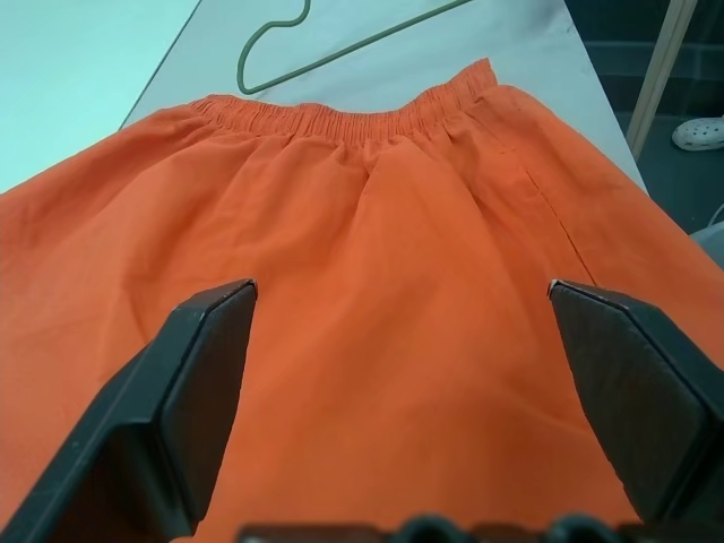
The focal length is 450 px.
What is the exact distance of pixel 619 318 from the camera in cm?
7.8

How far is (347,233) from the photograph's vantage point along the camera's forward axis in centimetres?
23.8

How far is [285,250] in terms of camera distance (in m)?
0.231

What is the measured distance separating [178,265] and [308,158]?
104 millimetres

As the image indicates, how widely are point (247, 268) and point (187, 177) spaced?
0.250ft

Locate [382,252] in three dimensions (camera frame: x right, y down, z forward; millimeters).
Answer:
(11, -10, 223)

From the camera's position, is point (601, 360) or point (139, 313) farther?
point (139, 313)

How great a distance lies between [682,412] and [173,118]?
33.1 centimetres

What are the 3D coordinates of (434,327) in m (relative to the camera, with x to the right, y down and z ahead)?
(0.033, 0.024, 0.195)

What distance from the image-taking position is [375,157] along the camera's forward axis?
0.275 m

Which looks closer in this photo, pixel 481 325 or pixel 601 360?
pixel 601 360

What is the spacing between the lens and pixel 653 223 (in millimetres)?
186

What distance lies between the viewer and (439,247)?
0.216 metres

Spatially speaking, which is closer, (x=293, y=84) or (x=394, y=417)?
(x=394, y=417)

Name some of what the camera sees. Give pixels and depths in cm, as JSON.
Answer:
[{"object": "cloth", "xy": [373, 194], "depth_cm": 24.7}]

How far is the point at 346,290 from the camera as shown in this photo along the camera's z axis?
21.5 cm

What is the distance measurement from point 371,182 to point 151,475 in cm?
21.0

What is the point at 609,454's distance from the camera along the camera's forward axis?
8.1 centimetres
